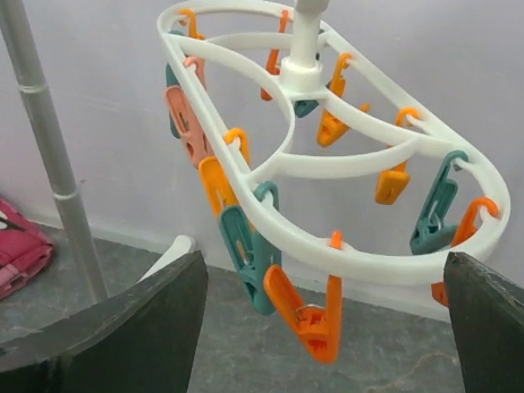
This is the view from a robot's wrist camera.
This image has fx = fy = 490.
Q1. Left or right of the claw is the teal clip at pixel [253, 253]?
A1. left

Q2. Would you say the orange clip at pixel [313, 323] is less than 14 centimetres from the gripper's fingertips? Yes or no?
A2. yes

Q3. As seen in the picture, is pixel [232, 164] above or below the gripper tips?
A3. above

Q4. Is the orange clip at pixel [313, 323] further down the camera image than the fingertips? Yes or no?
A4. yes

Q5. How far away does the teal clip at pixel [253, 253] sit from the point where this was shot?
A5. 22.9 centimetres

